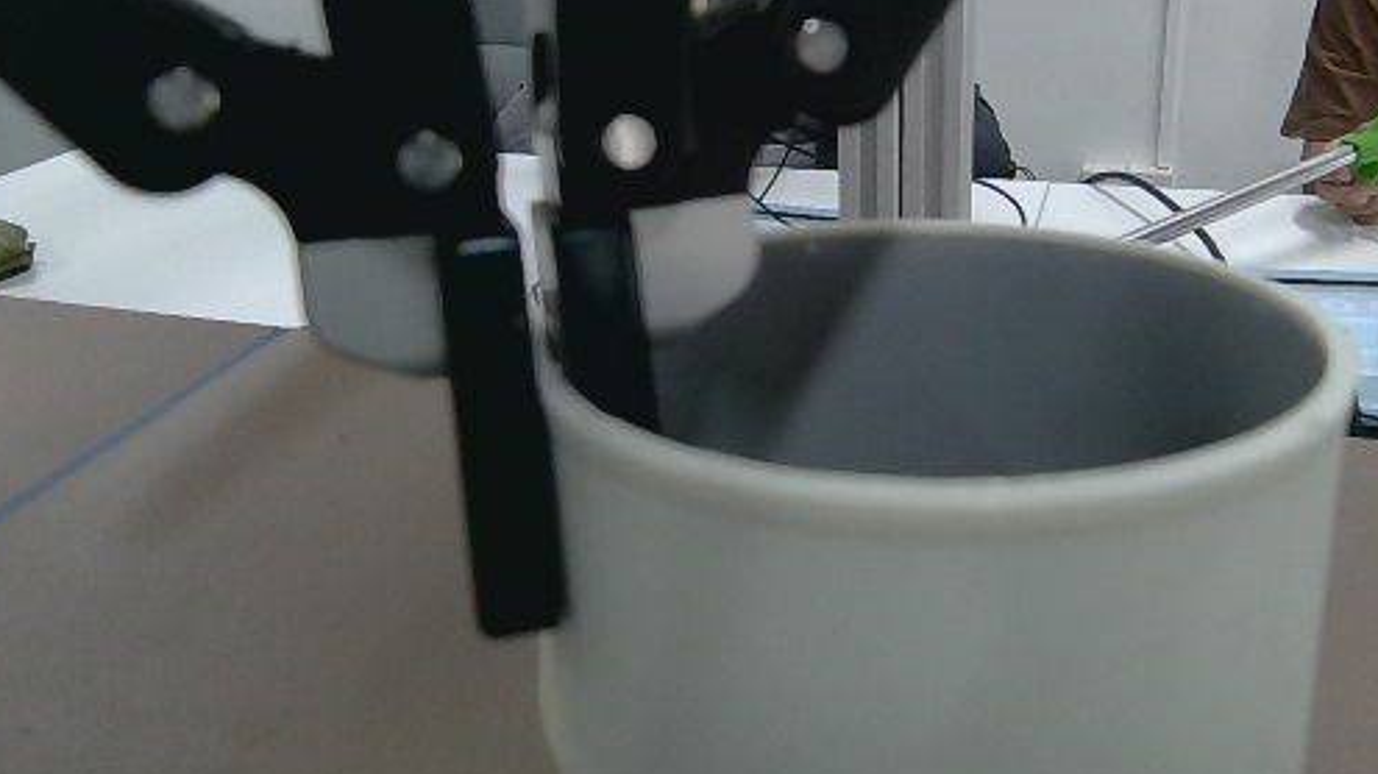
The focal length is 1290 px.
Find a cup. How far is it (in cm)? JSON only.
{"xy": [942, 630], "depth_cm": 9.9}
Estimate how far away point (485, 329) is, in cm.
11.8
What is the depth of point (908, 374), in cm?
17.6
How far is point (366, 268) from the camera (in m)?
0.116
